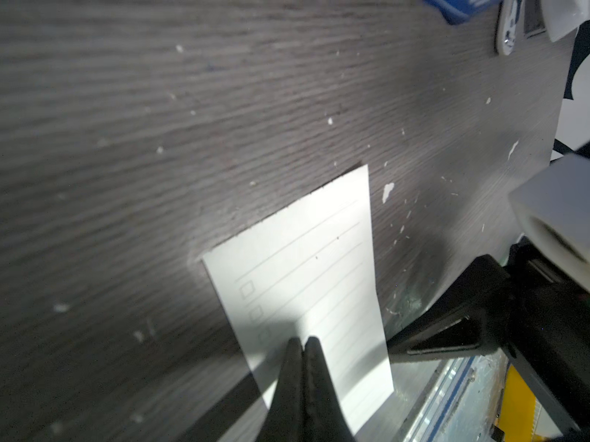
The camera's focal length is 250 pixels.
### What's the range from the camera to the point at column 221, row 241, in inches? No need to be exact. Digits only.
3

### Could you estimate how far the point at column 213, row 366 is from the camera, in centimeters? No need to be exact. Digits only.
7

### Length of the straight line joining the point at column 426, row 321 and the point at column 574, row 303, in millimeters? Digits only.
60

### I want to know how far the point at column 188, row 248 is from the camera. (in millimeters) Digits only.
63

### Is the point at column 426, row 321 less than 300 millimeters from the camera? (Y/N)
Y

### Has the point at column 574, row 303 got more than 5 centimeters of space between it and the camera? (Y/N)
Y

